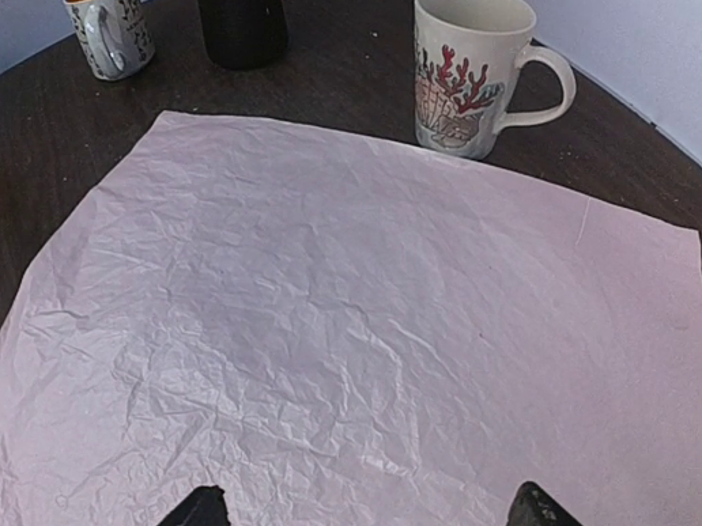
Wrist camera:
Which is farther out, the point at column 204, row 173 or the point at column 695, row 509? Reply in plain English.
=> The more distant is the point at column 204, row 173.
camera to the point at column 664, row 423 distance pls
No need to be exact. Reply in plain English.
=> Depth: 0.26 m.
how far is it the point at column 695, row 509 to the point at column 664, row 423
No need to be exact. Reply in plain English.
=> I get 0.07 m.
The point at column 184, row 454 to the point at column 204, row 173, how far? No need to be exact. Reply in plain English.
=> My estimate is 0.24 m.
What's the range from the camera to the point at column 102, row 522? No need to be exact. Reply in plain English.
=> The point at column 102, row 522 sits about 0.23 m away.
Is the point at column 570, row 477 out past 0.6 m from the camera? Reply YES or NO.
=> NO
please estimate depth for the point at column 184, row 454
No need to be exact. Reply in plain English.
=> Estimated at 0.26 m.
